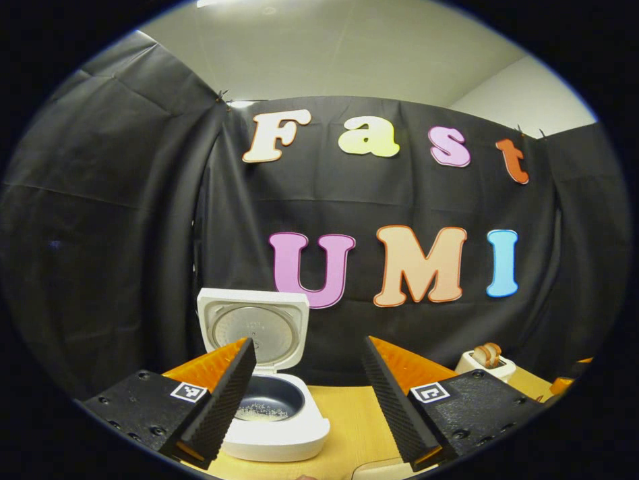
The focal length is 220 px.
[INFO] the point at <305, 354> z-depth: 683 millimeters
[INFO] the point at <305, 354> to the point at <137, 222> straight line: 742 millimeters
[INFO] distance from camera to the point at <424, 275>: 628 millimeters
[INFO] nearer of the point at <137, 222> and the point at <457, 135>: the point at <137, 222>
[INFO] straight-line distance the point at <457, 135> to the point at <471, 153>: 104 millimeters
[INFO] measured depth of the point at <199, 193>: 727 millimeters
